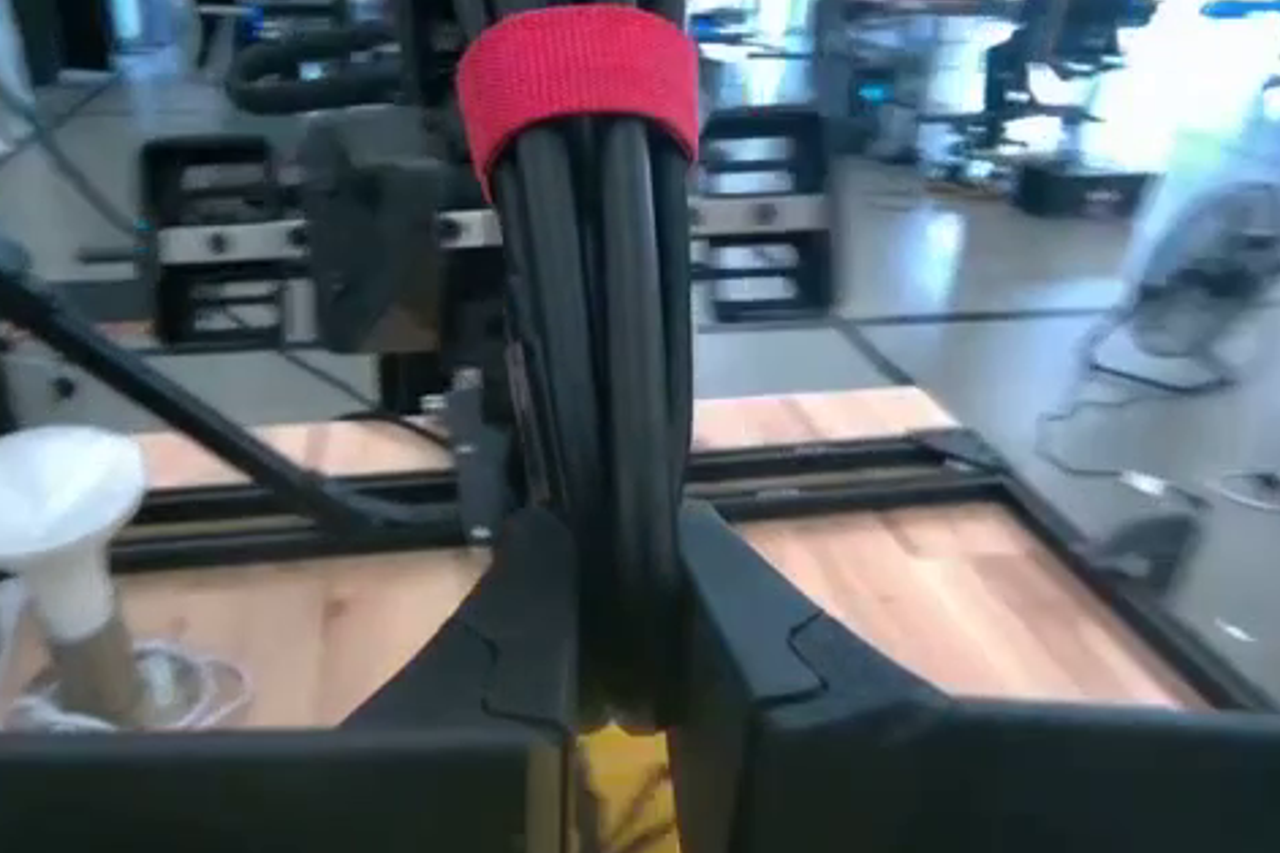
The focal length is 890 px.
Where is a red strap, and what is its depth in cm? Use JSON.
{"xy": [574, 77], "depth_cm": 9.7}
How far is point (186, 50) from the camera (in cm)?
484.2
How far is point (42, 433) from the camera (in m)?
0.44
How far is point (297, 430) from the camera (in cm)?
76.8
